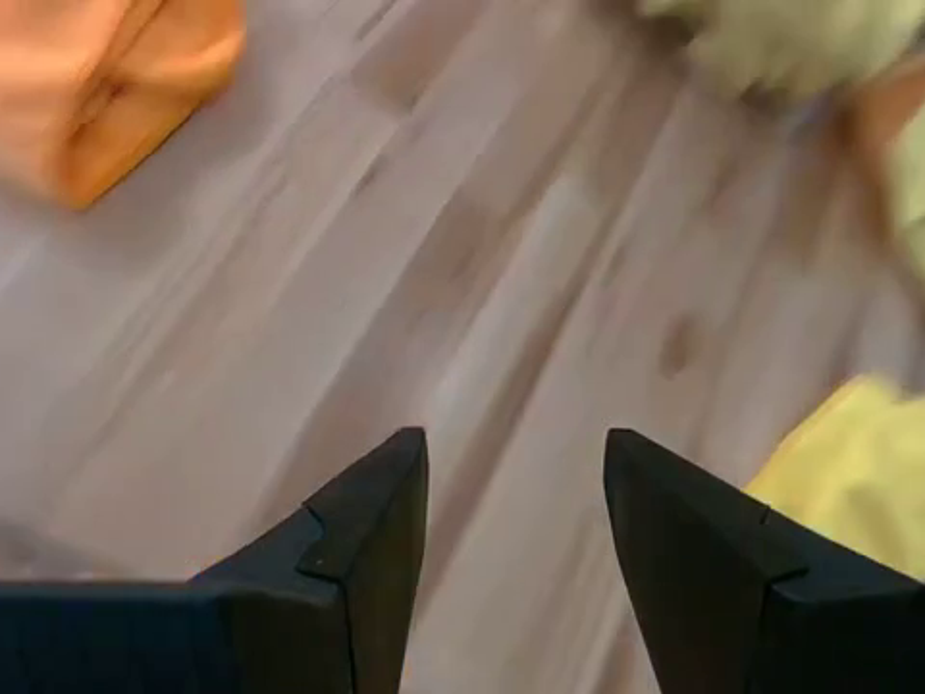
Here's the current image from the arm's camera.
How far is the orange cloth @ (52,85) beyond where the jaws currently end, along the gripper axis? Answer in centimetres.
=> approx. 16.6 cm
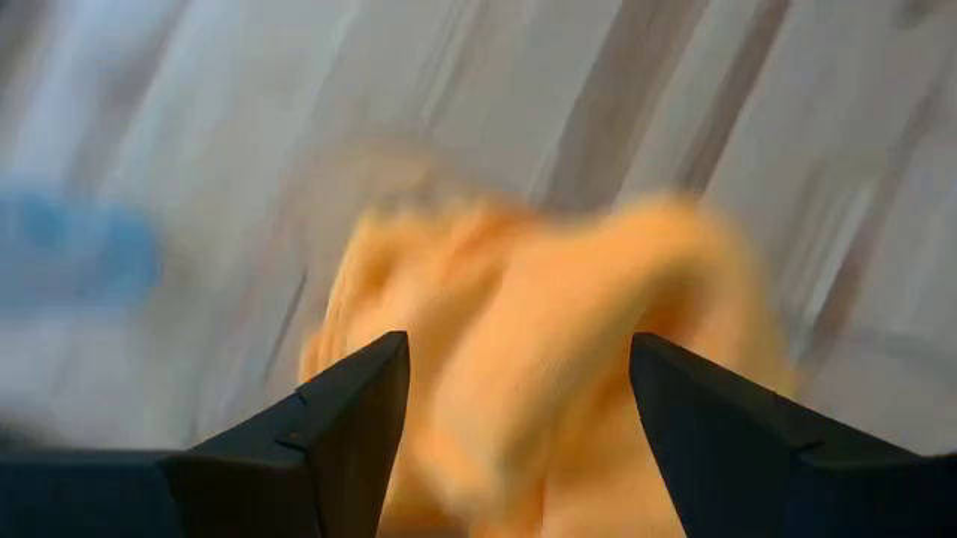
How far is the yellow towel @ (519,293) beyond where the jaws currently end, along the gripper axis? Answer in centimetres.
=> approx. 6.6 cm
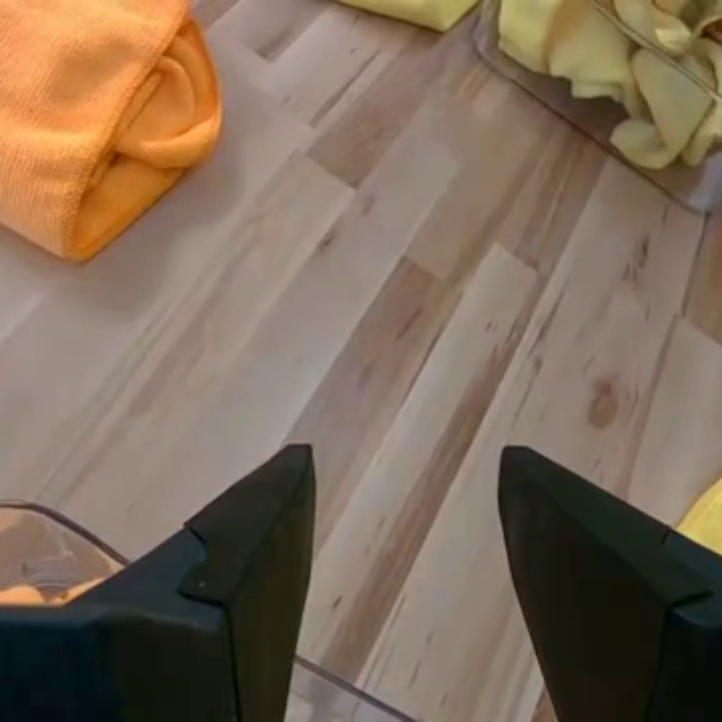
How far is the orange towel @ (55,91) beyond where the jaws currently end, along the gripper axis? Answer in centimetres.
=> approx. 23.3 cm
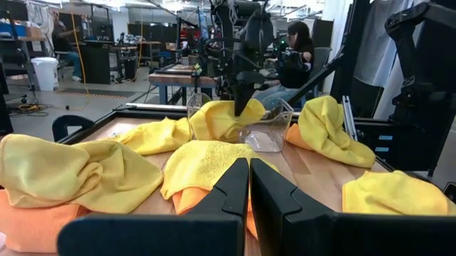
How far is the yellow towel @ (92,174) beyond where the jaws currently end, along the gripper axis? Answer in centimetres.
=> approx. 19.2 cm
